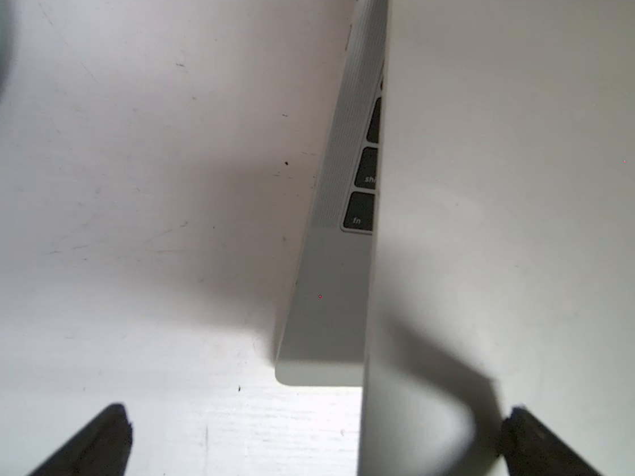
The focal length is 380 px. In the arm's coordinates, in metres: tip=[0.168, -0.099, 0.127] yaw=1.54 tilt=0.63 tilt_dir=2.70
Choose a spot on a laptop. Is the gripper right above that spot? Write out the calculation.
Laptop: pixel (623, 237)
Going straight down, the gripper lands at: (258, 328)
Error right in the image ≈ 0.089 m
Error up in the image ≈ 0.043 m
Image right, in the arm's axes = (cos(yaw), sin(yaw)) = (cos(1.54), sin(1.54)) = (0.031, 1.000)
Image up, in the arm's axes = (-sin(yaw), cos(yaw)) = (-1.000, 0.031)
Move = error right * image right + error up * image up = 0.089 * (0.031, 1.000) + 0.043 * (-1.000, 0.031) = (-0.040, 0.090) m
Goal = tip + move = (0.168, -0.099) + (-0.040, 0.090) = (0.128, -0.009) m
Distance to move = sqrt((-0.040)^2 + 0.090^2) = 0.098 m
Lined up (within 0.02 m)? 0.098 >= 0.02, so no
